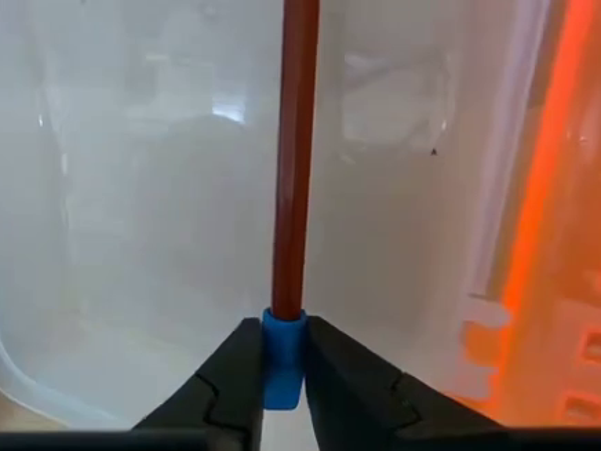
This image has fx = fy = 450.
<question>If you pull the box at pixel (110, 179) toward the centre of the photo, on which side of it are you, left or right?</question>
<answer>right</answer>
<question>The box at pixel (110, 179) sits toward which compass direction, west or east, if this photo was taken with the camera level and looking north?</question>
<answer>west</answer>
